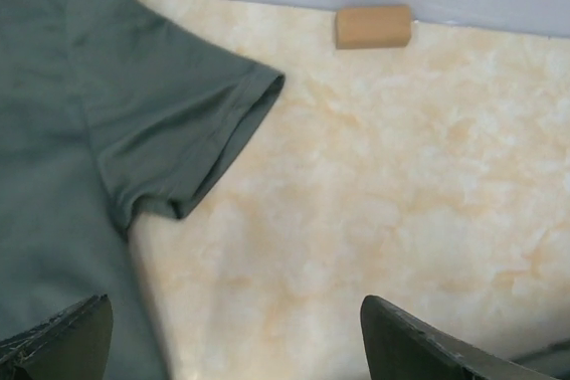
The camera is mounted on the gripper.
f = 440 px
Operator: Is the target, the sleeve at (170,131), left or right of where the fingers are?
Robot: left
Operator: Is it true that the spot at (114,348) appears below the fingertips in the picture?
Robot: Yes.
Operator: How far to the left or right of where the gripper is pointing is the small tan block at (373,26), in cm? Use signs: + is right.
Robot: +9.4
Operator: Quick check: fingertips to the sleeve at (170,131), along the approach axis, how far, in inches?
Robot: 6.9
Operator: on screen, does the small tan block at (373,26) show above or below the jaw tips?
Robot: Above.
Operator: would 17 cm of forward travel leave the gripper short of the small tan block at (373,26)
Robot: Yes.
